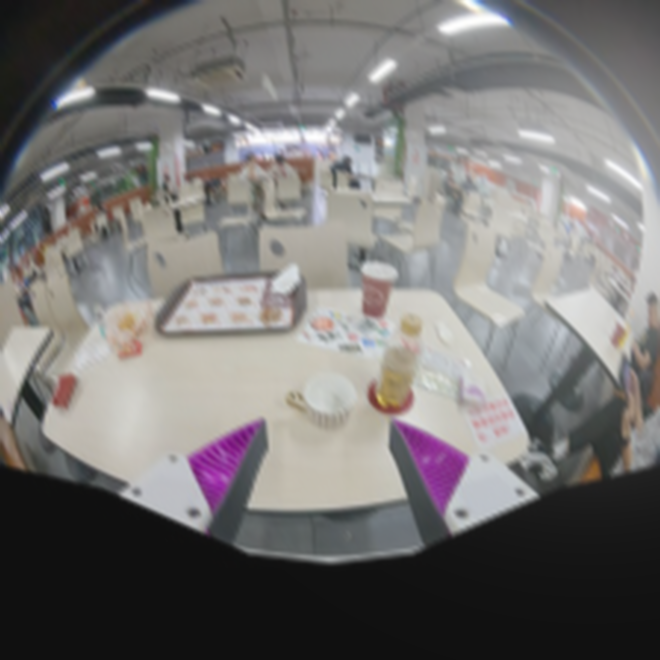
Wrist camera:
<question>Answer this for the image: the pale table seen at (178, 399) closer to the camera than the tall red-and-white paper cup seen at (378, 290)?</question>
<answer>yes</answer>
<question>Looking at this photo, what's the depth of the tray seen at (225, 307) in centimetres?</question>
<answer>67.2 centimeters</answer>
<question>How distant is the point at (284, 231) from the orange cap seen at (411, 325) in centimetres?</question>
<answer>73.0 centimeters</answer>
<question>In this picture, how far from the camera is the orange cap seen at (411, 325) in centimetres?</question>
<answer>34.4 centimeters</answer>
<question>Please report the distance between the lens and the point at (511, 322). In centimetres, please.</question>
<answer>123.6 centimeters</answer>
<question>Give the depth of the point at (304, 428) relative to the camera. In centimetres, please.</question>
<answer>40.9 centimeters</answer>
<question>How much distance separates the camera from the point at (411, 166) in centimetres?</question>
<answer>549.9 centimeters</answer>
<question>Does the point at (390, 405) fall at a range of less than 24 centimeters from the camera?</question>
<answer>no</answer>
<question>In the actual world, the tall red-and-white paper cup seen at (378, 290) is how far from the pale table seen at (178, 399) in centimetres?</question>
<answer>50.6 centimeters</answer>
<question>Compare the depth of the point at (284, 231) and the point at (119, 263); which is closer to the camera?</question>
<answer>the point at (284, 231)</answer>
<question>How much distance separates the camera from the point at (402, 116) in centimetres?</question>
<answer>474.9 centimeters</answer>
